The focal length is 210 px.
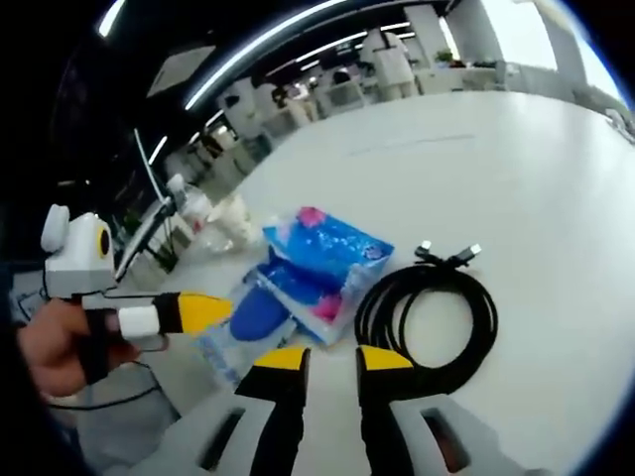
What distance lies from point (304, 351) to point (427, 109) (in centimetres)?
72.0

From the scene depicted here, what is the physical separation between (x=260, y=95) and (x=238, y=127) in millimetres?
862

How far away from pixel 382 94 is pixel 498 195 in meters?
2.768

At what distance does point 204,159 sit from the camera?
11.993 ft

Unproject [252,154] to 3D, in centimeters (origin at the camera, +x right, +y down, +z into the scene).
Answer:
(-133.6, -166.6, 332.6)

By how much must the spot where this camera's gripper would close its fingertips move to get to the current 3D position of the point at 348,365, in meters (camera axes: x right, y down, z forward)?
(0.006, 0.040, 0.022)

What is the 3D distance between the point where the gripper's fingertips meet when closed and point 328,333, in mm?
42

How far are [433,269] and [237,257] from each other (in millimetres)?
303

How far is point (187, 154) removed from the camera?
3.597 meters

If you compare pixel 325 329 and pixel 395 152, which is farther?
pixel 395 152

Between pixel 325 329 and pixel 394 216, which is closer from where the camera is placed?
pixel 325 329

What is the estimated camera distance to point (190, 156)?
3616mm

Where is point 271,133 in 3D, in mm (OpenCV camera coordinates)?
(-614, -1252, 2007)

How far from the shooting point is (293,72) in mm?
2519

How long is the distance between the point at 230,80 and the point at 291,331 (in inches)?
180.43

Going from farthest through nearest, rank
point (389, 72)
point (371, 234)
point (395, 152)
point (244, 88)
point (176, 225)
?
point (244, 88) > point (389, 72) > point (176, 225) > point (395, 152) > point (371, 234)

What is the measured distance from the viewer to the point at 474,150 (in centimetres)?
27.0

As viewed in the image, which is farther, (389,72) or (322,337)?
(389,72)

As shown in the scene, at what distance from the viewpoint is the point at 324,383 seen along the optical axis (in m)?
0.146

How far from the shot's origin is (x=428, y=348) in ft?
0.434

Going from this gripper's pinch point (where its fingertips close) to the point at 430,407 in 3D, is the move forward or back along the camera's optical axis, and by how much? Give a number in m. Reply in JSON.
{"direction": "back", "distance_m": 0.081}

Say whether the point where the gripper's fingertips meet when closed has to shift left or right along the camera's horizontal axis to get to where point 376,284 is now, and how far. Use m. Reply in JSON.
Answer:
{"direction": "right", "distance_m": 0.030}

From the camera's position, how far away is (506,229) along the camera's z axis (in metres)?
0.159

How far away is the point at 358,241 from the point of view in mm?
206

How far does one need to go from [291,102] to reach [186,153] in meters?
3.411

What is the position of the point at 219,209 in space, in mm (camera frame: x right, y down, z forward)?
(-188, -66, 329)

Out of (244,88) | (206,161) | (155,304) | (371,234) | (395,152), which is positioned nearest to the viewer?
(155,304)
